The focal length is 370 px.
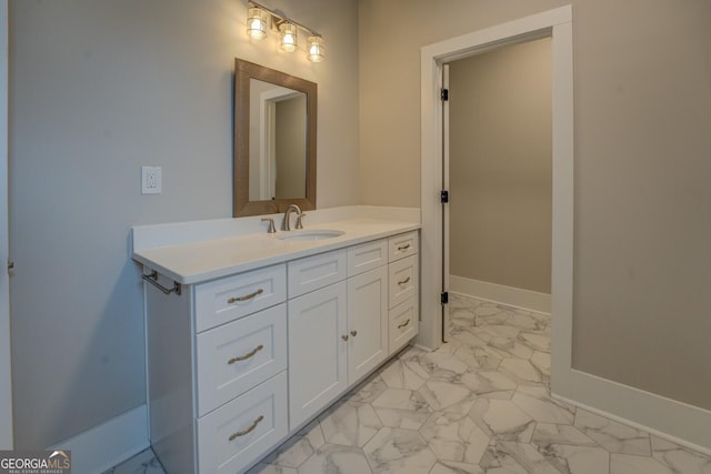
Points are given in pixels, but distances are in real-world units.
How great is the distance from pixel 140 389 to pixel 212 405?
1.91 ft

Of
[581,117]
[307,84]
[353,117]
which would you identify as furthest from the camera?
[353,117]

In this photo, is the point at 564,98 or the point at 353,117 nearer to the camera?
the point at 564,98

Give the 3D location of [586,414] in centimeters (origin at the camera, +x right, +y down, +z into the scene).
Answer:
(115, 88, 182)

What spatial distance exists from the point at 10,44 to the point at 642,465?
2803mm

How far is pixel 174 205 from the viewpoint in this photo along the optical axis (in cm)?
166

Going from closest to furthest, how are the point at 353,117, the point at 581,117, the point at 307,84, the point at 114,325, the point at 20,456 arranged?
the point at 20,456 < the point at 114,325 < the point at 581,117 < the point at 307,84 < the point at 353,117

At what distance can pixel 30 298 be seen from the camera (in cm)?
130

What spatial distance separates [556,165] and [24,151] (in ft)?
7.41

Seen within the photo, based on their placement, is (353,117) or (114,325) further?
(353,117)

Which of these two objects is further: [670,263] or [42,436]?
[670,263]

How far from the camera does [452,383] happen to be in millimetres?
2096

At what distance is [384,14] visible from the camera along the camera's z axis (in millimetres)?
2545

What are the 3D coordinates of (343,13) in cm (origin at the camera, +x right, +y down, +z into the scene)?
(-8, -155, 254)

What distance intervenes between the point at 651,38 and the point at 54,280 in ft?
8.65

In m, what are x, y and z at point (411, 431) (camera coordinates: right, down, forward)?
(0.26, 0.89, 1.68)

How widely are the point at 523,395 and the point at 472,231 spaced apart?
1922mm

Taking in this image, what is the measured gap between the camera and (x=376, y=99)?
2637mm

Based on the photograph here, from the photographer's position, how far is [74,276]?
4.58ft

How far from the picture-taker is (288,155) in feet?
7.11

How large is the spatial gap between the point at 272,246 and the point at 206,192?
47 centimetres

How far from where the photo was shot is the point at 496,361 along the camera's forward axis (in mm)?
2355

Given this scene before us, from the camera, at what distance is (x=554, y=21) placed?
1.84 metres
